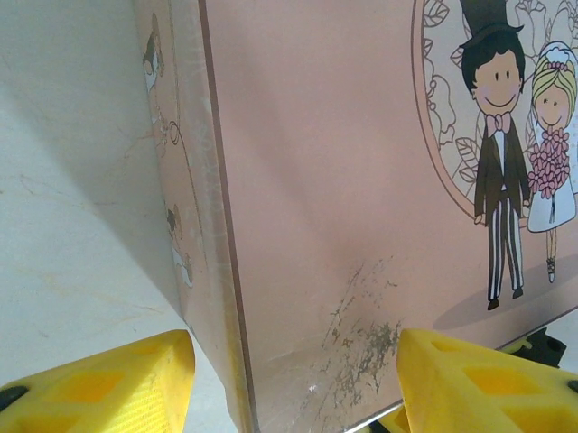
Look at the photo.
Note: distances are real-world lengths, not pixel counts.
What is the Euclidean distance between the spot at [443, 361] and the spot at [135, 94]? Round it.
14 cm

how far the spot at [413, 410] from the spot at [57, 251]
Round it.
13 cm

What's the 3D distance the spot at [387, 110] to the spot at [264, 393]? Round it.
7 cm

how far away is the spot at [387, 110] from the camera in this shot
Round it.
9 cm

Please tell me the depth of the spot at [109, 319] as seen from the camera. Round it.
14 cm

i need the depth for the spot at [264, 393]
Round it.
8 cm

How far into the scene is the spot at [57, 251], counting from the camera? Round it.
13 cm

